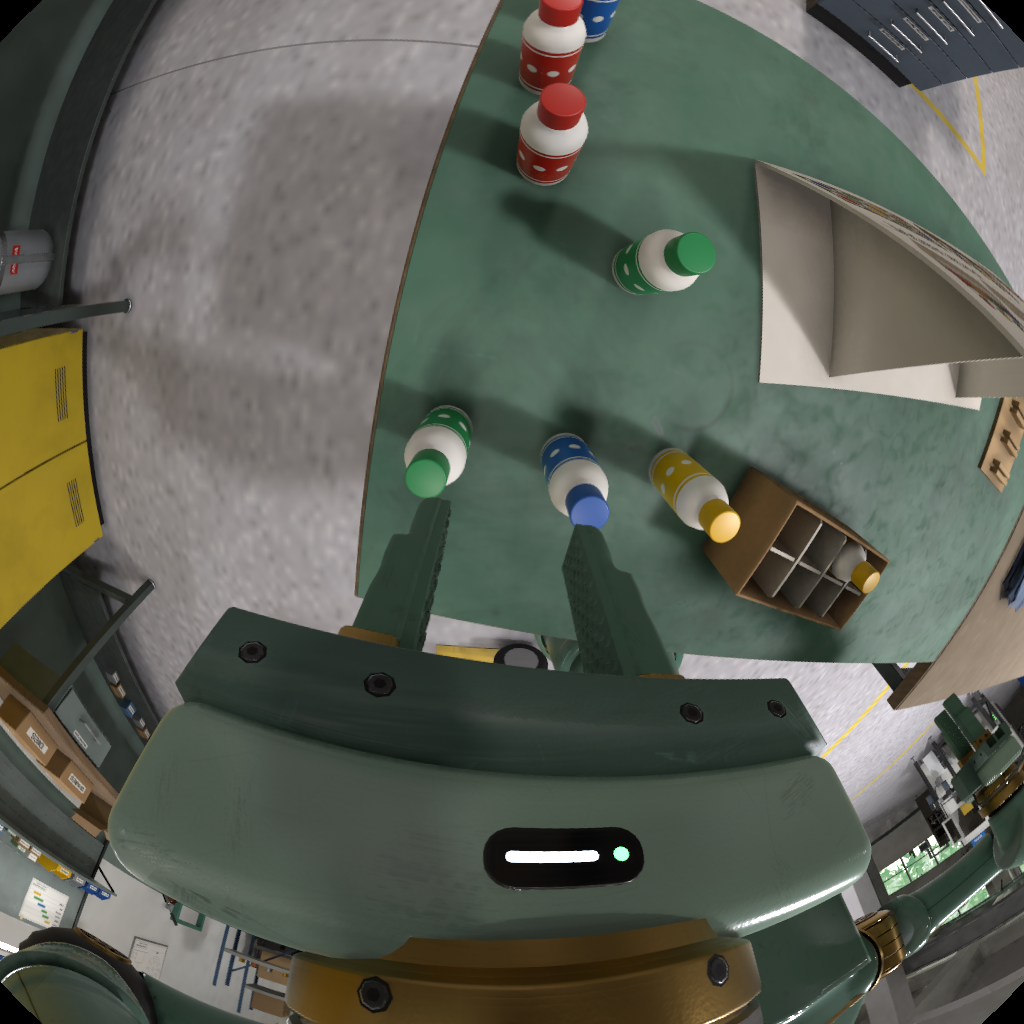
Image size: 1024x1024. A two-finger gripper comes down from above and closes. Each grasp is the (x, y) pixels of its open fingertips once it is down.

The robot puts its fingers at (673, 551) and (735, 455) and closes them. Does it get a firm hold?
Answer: Yes

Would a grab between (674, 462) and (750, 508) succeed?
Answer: Yes

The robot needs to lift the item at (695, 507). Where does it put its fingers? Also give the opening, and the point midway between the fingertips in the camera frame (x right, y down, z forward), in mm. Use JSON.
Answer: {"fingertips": [[677, 535], [729, 471]], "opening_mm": 57, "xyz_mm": [130, -5, 264]}

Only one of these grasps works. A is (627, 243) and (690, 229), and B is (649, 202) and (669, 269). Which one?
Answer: A

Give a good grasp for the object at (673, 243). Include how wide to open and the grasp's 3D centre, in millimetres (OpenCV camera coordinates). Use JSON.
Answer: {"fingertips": [[648, 215], [684, 307]], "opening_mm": 58, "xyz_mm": [88, -141, 196]}

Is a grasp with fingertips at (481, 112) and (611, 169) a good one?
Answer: Yes

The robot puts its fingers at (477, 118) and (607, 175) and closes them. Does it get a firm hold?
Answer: No

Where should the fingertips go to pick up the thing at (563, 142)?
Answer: [[515, 78], [593, 178]]

